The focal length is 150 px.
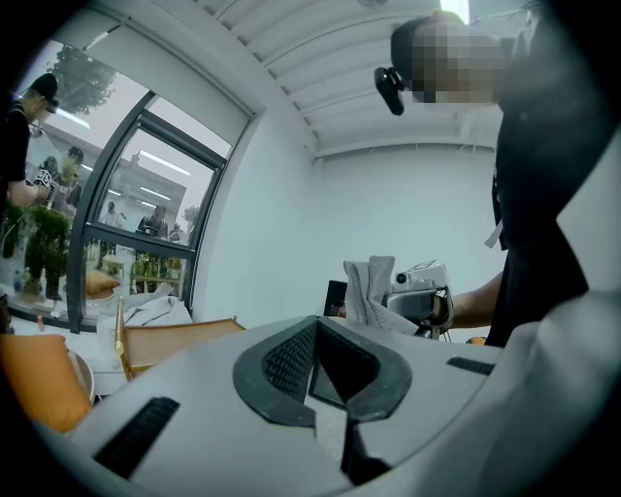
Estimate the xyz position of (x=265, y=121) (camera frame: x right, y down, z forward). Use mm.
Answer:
(-453, -1180, 1094)

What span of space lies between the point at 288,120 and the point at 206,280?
1.756 meters

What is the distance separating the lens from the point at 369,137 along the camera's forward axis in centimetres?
152.1

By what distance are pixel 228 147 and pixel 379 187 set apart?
1.579 meters

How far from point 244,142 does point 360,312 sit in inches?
59.82

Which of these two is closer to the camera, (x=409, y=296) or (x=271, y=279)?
(x=409, y=296)

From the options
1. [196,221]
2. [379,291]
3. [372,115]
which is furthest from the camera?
[372,115]

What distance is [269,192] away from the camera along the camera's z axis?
4.211 feet

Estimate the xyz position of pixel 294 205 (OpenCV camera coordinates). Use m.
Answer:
(-0.218, -0.477, 1.631)

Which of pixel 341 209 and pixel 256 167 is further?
pixel 341 209

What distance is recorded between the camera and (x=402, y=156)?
4.577 feet

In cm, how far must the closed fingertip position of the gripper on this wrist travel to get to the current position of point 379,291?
6.4

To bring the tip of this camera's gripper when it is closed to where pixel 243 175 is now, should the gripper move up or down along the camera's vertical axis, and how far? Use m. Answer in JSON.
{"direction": "up", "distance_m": 0.620}

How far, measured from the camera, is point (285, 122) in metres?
1.319

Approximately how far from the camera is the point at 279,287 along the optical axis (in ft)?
4.926

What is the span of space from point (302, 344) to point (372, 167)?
1902 millimetres

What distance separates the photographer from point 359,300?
0.130 metres

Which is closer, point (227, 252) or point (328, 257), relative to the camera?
point (227, 252)

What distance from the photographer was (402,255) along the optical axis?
124.8 centimetres

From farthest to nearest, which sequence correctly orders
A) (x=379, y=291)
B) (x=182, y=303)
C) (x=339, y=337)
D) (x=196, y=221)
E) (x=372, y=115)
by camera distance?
(x=372, y=115) > (x=196, y=221) > (x=182, y=303) > (x=379, y=291) > (x=339, y=337)

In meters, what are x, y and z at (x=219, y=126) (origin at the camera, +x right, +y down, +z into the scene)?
(-0.809, -1.040, 0.921)

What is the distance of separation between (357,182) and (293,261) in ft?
3.918

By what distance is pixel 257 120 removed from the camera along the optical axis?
108.1cm

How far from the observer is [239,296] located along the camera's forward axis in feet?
3.539

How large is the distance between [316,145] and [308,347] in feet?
7.422

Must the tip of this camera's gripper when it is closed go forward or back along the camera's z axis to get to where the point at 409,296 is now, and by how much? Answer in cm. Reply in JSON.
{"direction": "forward", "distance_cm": 3.5}

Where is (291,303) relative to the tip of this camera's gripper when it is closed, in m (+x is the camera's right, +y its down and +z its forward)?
(-0.255, 0.584, 1.467)
